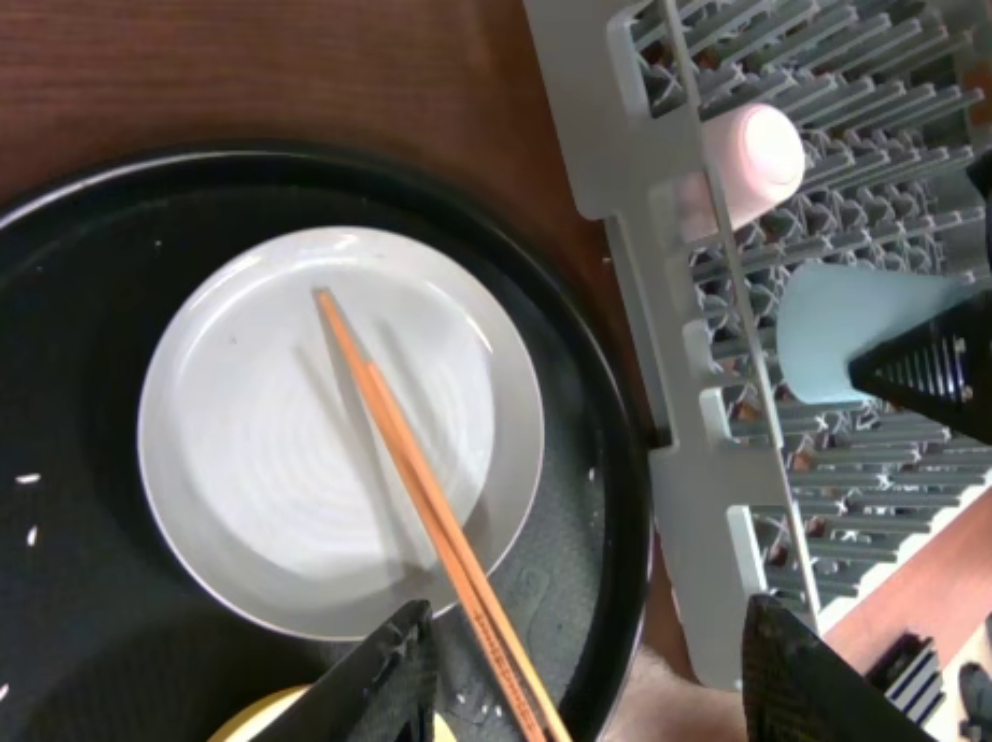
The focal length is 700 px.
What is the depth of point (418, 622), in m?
0.086
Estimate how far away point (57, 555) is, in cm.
25.8
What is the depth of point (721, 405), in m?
0.407
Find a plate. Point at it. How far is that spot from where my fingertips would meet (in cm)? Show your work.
Where the fingertips would meet: pixel (588, 635), depth: about 9.5 cm
Plate: pixel (285, 517), depth: about 30.9 cm
Forward = object depth - fingertip depth = 30.9 - 9.5 = 21.4 cm
Right of the fingertips: about -13.7 cm
Down from the fingertips: about 2.4 cm
Distance = sqrt(forward^2 + right^2 + down^2) = sqrt(21.4^2 + (-13.7)^2 + 2.4^2) = 25.5 cm
